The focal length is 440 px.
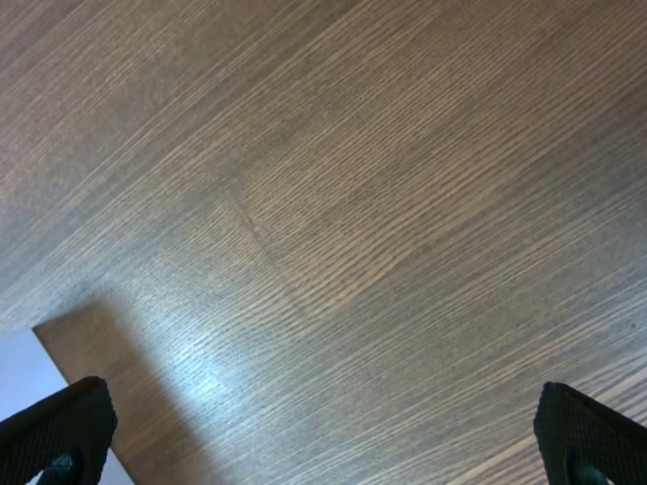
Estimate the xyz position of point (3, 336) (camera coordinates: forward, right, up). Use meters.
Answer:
(0.292, -0.215, -0.063)

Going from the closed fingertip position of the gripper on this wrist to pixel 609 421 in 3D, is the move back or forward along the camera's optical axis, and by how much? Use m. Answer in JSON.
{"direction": "back", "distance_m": 0.022}

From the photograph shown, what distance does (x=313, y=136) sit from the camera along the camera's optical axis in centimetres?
26.9

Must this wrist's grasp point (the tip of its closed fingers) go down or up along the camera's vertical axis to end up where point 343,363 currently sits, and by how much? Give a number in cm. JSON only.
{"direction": "down", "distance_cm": 3.9}

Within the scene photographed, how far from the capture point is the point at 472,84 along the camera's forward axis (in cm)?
24.9

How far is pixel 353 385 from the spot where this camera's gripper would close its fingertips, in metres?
0.180

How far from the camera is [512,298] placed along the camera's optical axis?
24.6 cm

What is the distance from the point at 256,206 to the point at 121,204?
9.8 centimetres

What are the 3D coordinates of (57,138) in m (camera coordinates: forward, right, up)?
(0.307, -0.189, 0.074)

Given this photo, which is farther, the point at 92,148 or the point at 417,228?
the point at 92,148

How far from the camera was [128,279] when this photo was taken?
29.7 centimetres

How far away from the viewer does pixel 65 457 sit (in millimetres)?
80

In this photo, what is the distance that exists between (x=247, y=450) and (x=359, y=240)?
0.154 meters

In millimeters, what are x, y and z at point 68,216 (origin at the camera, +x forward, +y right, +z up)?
(307, -180, 19)

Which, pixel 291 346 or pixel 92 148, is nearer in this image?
pixel 291 346

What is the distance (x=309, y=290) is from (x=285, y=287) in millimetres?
16

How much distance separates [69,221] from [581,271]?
32.9 cm

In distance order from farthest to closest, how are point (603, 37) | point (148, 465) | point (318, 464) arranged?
point (148, 465), point (318, 464), point (603, 37)

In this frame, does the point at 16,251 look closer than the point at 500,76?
No

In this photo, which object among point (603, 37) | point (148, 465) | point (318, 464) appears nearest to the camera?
point (603, 37)

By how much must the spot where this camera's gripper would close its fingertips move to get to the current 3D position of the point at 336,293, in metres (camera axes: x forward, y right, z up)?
(0.172, 0.008, 0.004)

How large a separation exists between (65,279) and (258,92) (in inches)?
7.45

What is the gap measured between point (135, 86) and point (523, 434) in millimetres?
325

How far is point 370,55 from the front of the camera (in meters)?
0.261

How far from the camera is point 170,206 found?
0.950ft

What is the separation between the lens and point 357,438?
0.266 metres

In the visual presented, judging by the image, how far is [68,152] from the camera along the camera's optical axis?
12.03 inches
